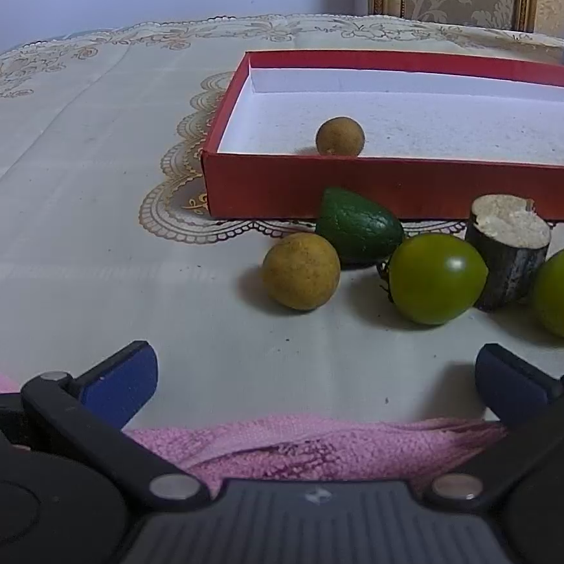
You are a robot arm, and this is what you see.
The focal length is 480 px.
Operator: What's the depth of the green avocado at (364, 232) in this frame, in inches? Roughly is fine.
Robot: About 7 in from the camera.
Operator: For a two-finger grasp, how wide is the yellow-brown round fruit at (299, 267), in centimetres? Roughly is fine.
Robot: I'd say 3 cm.
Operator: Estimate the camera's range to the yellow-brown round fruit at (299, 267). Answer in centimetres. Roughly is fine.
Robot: Somewhere near 16 cm.
